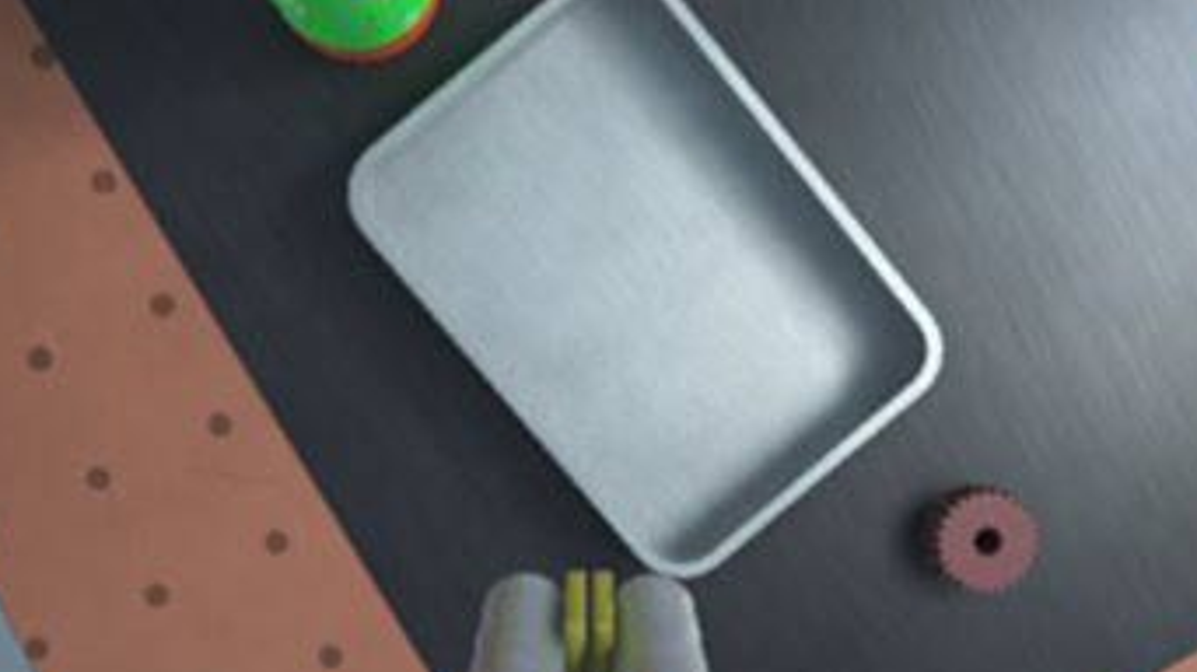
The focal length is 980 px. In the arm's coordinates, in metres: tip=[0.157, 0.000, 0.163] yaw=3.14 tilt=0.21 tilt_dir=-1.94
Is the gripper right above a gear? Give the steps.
Gear: at (995, 544)
Spot straight below the gripper: (540, 436)
Gap right in the picture ≈ 0.157 m
Gap up in the picture ≈ -0.038 m
Picture right, in the arm's axes = (cos(yaw), sin(yaw)) = (cos(3.14), sin(3.14)) = (-1.000, 0.002)
Picture up, in the arm's axes = (-sin(yaw), cos(yaw)) = (-0.002, -1.000)
Move = gap right × picture right + gap up × picture up = 0.157 × (-1.000, 0.002) + (-0.038) × (-0.002, -1.000) = (-0.157, 0.038) m
Target = tip + move = (0.157, 0.000) + (-0.157, 0.038) = (0.000, 0.038) m
Distance to move = √((-0.157)² + 0.038²) = 0.162 m
Lined up (within 0.02 m)? 0.162 ≥ 0.02, so no
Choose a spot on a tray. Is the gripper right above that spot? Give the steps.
Tray: at (645, 267)
Spot straight below the gripper: (540, 436)
Gap right in the picture ≈ 0.036 m
Gap up in the picture ≈ 0.057 m
Picture right, in the arm's axes = (cos(yaw), sin(yaw)) = (cos(3.14), sin(3.14)) = (-1.000, 0.002)
Picture up, in the arm's axes = (-sin(yaw), cos(yaw)) = (-0.002, -1.000)
Move = gap right × picture right + gap up × picture up = 0.036 × (-1.000, 0.002) + 0.057 × (-0.002, -1.000) = (-0.036, -0.057) m
Target = tip + move = (0.157, 0.000) + (-0.036, -0.057) = (0.121, -0.057) m
Distance to move = √((-0.036)² + (-0.057)²) = 0.067 m
Lined up (within 0.02 m)? 0.067 ≥ 0.02, so no
